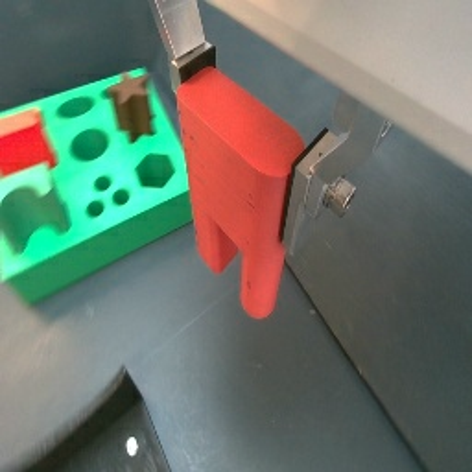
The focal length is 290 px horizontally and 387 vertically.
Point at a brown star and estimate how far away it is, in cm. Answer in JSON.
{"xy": [129, 96], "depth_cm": 36.6}
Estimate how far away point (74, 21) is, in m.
0.47
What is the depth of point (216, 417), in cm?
29.6
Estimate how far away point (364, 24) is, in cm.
6.5
